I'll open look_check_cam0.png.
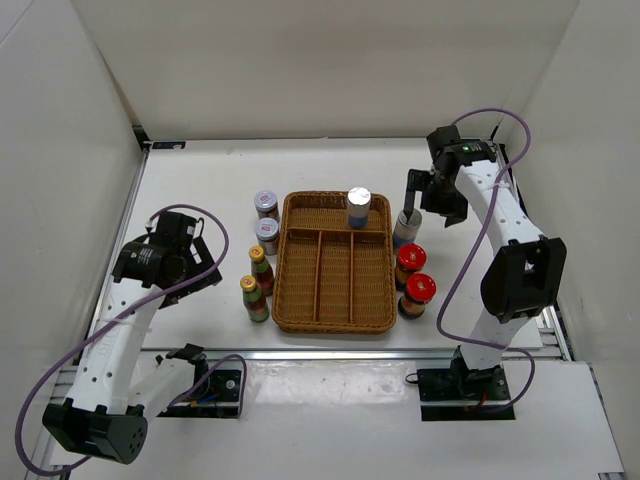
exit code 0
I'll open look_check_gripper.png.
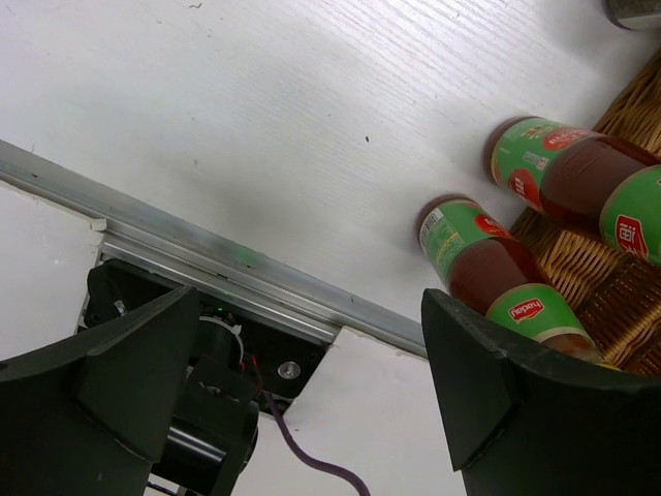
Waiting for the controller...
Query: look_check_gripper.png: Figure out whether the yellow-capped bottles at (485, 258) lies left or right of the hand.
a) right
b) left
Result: a
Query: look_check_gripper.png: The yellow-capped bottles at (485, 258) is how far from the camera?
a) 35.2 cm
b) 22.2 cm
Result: b
